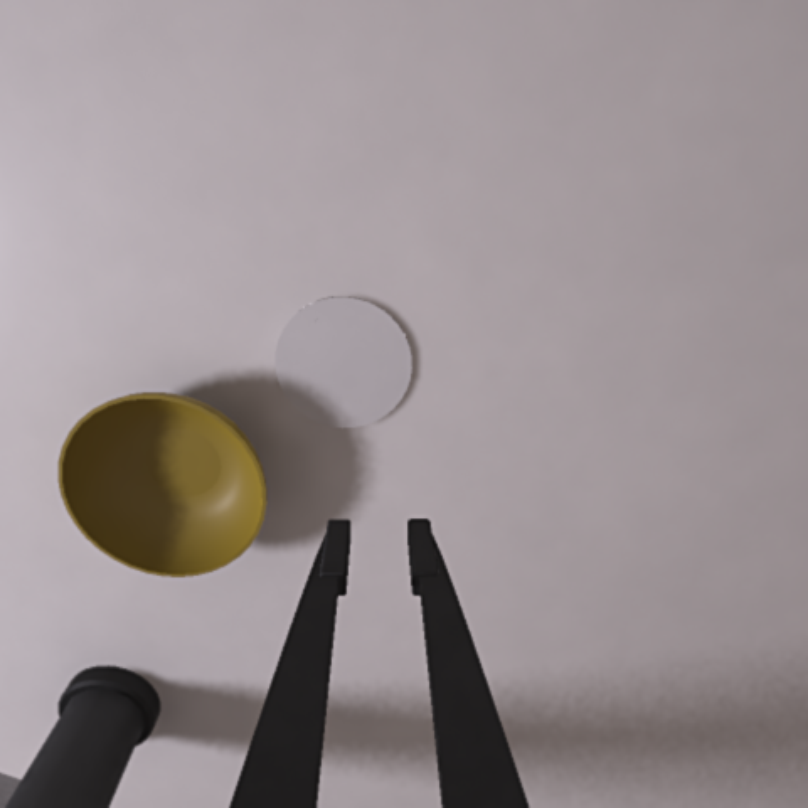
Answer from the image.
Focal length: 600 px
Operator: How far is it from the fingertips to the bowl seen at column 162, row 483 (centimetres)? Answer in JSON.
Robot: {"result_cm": 34.4}
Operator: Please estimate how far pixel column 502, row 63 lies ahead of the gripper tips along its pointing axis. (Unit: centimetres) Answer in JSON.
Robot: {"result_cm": 25.5}
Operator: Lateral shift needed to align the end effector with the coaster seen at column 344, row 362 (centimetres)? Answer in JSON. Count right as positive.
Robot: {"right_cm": -2.6}
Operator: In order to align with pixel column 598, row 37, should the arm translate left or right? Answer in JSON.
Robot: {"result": "right"}
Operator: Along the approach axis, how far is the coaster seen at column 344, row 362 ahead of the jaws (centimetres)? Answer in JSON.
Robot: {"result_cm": 26.2}
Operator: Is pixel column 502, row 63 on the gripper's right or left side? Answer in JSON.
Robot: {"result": "right"}
